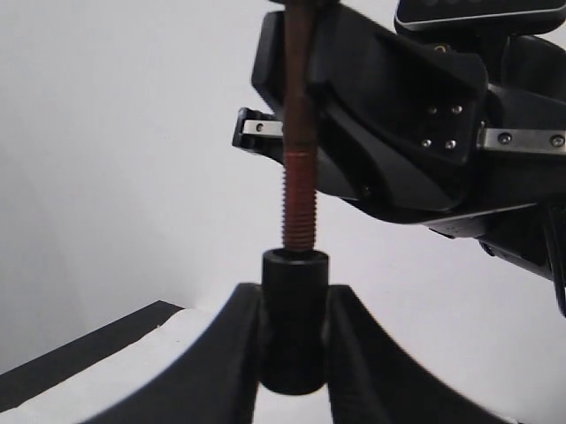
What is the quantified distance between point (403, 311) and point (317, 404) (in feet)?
0.627

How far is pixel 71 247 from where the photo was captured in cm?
93.2

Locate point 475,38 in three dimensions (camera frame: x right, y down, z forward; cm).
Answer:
(8.7, -7.1, 20.1)

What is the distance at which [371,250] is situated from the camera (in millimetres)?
687

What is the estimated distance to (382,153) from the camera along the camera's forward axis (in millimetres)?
126

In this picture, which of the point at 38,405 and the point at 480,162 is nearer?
the point at 480,162

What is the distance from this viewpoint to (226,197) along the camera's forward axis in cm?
76.3

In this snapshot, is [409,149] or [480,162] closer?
[409,149]

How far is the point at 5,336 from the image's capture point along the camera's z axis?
1051mm

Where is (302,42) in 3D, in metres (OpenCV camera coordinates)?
(0.004, -0.035, 0.103)

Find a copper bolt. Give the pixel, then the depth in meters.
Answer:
(300, 204), 0.108 meters

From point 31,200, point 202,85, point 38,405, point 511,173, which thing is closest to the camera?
point 511,173

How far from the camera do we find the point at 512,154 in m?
0.149

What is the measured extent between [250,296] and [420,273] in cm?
61.1

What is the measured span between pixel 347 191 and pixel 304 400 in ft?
1.813

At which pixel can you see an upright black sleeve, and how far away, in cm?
(294, 329), 10.3 cm

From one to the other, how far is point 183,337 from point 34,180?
0.485m

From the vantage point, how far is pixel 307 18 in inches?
4.06

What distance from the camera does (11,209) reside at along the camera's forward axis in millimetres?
970
